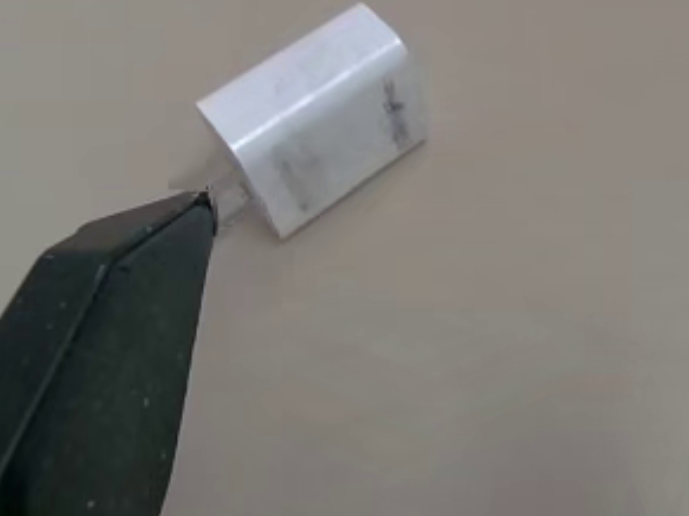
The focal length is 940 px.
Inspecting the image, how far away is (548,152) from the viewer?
0.22m

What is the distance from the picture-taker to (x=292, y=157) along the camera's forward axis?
0.702ft

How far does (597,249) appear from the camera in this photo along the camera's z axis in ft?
0.67

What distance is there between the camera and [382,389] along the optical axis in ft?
0.64

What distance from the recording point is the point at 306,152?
8.48 inches

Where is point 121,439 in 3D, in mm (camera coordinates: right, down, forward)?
(-17, 14, 77)

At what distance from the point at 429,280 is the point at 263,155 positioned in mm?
46

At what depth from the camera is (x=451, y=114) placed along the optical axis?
23.3 cm

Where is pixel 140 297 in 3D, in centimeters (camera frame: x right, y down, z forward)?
(-1.7, 0.3, 8.2)

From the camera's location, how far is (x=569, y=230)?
0.21 m

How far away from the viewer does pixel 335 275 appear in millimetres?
217

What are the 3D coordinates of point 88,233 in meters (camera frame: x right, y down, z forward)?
(-0.023, -0.002, 0.088)

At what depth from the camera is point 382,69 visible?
212mm
